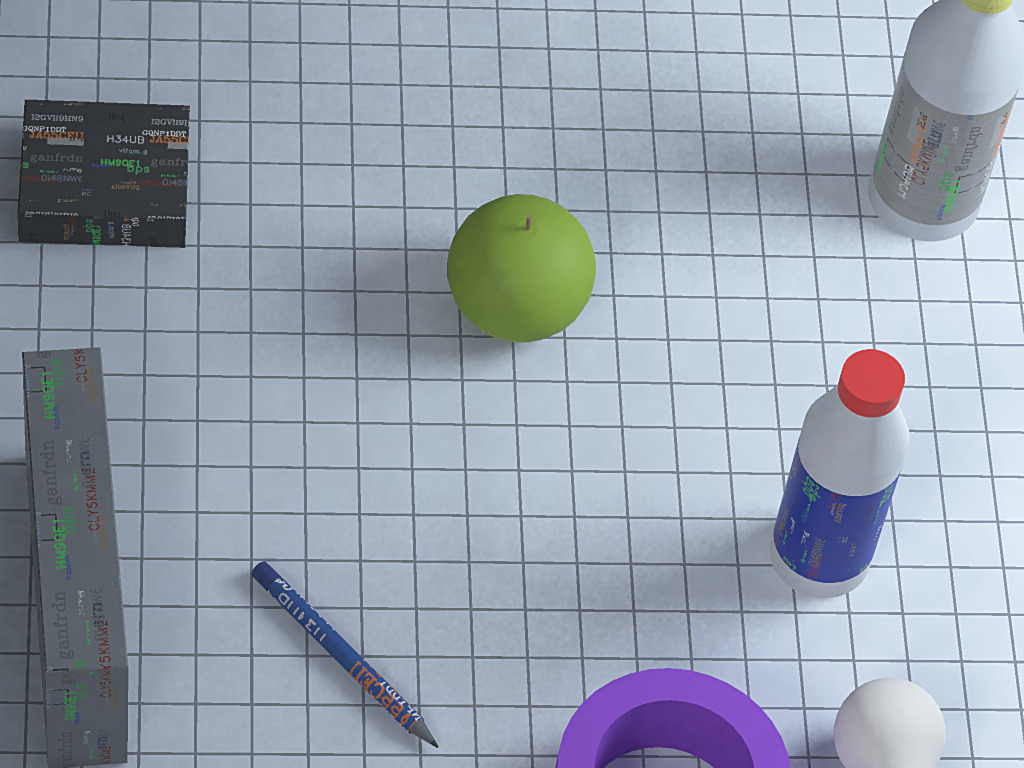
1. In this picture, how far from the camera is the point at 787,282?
The camera is separated from the point at 787,282 by 2.05m.
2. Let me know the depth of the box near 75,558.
The z-distance from the camera to the box near 75,558 is 1.81m.
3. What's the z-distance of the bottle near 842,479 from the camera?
The distance from the camera to the bottle near 842,479 is 1.86m.
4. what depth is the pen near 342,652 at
Measured from the camera, the pen near 342,652 is 1.90m away.
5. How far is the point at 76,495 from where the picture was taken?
Along the camera's viewing axis, the point at 76,495 is 1.83m out.
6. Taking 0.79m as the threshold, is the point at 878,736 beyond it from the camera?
yep
